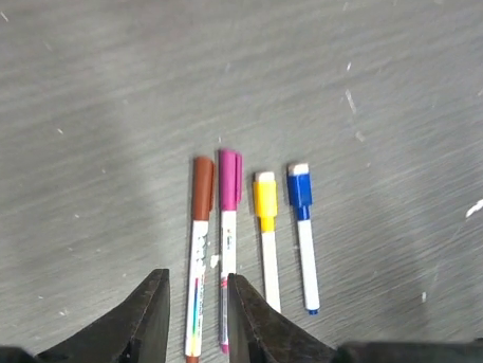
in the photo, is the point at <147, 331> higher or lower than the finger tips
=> Lower
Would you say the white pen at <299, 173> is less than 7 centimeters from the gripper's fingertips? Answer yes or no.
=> No
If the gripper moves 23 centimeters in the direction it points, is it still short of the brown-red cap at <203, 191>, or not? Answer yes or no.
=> No
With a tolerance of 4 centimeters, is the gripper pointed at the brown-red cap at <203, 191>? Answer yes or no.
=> No
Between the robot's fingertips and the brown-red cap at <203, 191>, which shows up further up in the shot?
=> The brown-red cap at <203, 191>
